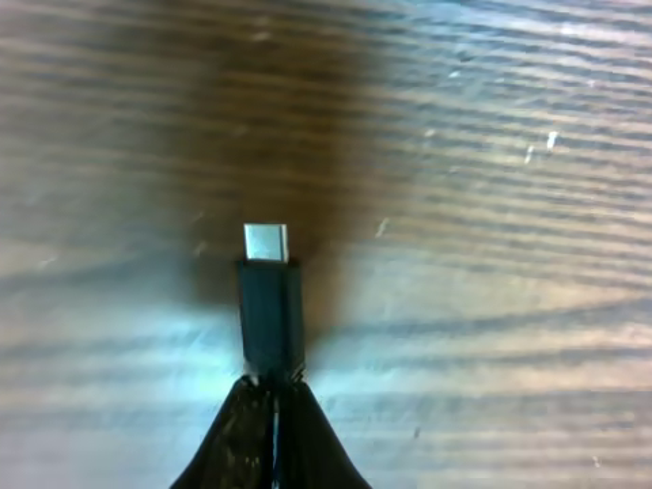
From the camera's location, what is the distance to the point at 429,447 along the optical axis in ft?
0.38

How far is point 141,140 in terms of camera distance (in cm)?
7.8

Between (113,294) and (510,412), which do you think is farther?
(510,412)

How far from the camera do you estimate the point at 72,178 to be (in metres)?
0.08

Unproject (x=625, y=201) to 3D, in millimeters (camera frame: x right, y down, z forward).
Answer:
(57, -8, 90)

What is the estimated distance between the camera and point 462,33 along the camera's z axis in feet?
0.25

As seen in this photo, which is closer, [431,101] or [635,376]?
[431,101]

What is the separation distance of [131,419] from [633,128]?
0.12 m

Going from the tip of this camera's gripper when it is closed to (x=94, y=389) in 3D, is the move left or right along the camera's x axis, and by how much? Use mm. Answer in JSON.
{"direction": "left", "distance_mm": 46}

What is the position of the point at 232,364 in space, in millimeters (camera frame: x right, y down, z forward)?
(-22, 28, 100)

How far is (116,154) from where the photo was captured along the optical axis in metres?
0.08

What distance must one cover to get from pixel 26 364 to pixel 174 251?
0.159ft

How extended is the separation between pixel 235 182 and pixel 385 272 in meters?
0.04

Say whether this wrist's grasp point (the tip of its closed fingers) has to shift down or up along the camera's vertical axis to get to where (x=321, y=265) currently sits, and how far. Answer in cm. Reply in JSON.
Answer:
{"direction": "up", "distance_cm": 3.0}

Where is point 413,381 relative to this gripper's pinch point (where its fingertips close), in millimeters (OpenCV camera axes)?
(30, -3, 11)

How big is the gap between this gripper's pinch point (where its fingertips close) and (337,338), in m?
0.02

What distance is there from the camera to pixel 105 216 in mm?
83

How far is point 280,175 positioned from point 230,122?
0.52 inches

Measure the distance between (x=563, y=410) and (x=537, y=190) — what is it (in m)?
0.06

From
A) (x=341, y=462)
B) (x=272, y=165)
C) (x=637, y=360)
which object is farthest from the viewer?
(x=637, y=360)

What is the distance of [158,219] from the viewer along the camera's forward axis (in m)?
0.09

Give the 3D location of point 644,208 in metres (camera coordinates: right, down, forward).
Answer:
(0.061, -0.007, 0.091)

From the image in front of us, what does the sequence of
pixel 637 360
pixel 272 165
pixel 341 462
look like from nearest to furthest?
pixel 341 462 < pixel 272 165 < pixel 637 360

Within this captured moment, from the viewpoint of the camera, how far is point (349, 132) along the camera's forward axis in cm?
8.1

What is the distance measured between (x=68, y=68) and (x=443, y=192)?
0.07 metres

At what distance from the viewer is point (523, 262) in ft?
0.31
